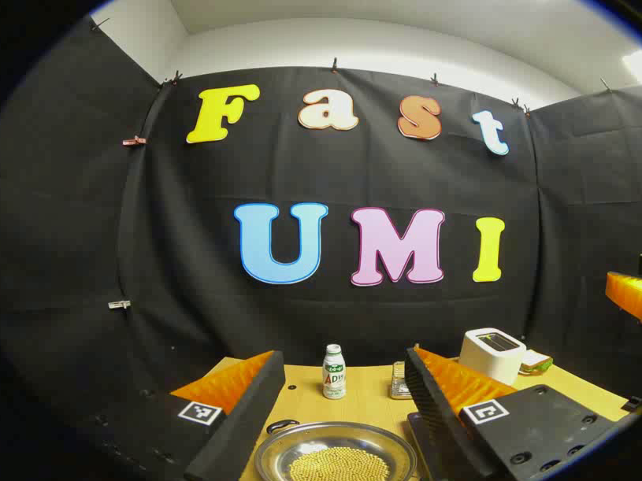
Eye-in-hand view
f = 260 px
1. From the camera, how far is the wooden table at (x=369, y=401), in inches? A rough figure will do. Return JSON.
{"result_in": 22}
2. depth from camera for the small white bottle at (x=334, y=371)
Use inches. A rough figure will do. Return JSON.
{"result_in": 22}
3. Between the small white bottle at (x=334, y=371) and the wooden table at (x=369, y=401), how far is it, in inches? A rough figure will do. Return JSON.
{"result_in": 6}
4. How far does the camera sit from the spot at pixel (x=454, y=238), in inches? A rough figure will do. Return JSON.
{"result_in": 34}
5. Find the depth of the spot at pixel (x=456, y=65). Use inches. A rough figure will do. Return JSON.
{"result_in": 39}
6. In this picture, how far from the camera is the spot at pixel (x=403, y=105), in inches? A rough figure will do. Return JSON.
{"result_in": 37}
